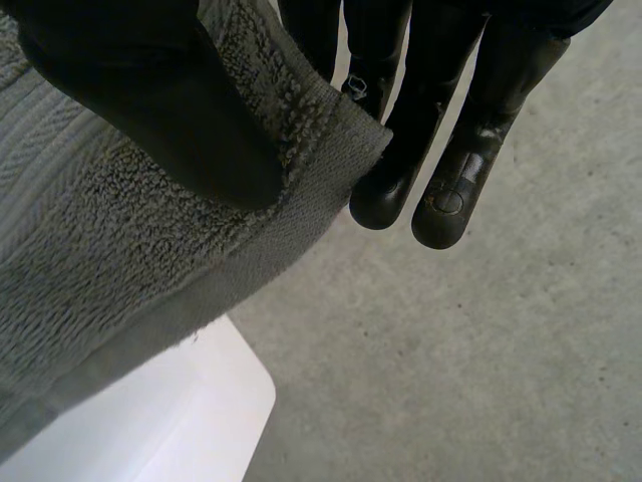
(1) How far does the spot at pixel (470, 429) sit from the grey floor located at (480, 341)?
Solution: About 17.9cm
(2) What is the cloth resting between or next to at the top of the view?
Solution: It is held between the black robotic fingers.
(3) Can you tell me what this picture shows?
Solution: A black robotic hand grips the edge of a grey towel above a speckled grey floor, with a smooth white object partly visible at the lower left.
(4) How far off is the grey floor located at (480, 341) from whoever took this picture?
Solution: About 71.2cm
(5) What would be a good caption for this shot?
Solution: A robotic hand takes hold of a cloth.
